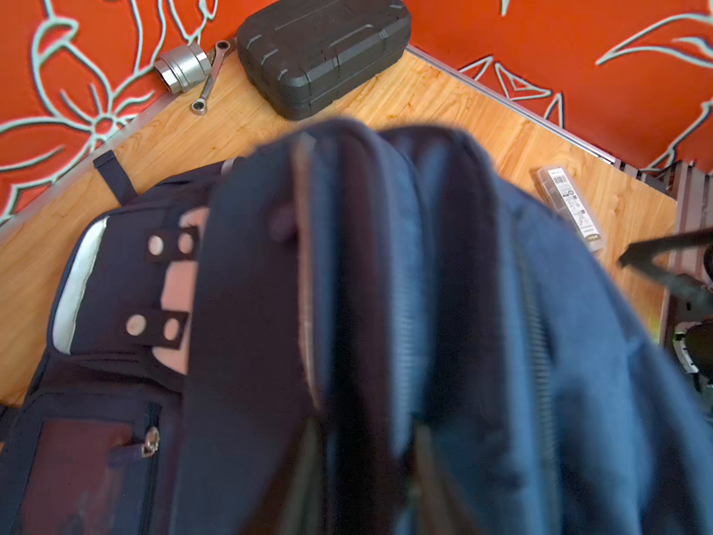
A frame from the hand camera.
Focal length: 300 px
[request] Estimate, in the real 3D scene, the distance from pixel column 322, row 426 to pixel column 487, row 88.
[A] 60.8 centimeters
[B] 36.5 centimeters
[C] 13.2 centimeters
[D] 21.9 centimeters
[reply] [A]
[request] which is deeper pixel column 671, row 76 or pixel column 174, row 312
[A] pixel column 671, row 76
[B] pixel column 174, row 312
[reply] [A]
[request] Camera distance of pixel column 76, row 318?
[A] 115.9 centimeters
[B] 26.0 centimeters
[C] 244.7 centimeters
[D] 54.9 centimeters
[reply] [B]
